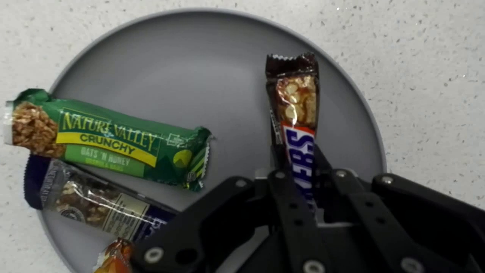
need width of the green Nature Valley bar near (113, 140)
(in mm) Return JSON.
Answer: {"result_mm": 40}
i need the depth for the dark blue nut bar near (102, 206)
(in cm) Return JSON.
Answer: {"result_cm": 20.4}
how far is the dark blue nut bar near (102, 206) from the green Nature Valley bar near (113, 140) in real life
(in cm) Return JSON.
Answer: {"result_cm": 5.7}
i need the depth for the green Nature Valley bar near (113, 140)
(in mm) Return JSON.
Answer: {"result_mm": 182}
